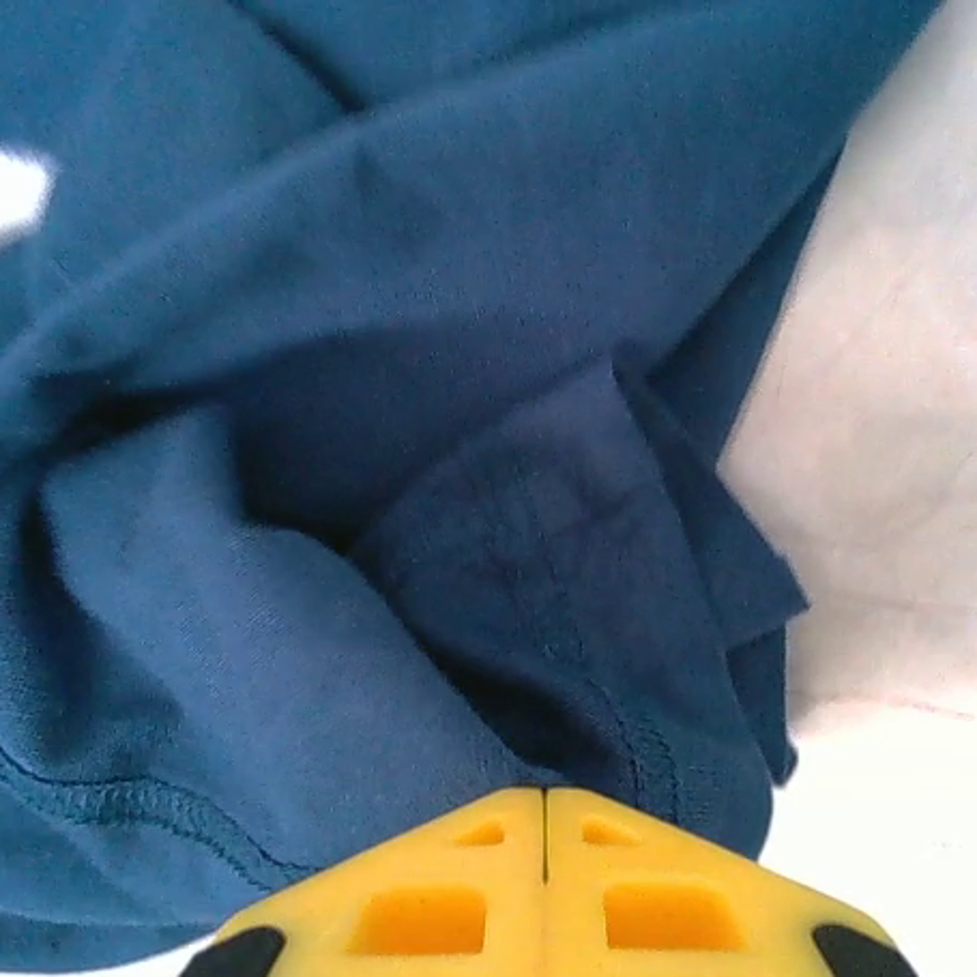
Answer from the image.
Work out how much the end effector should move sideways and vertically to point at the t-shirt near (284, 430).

Left 0.045 metres, then up 0.021 metres

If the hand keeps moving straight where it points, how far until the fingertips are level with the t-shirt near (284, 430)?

0.071 metres

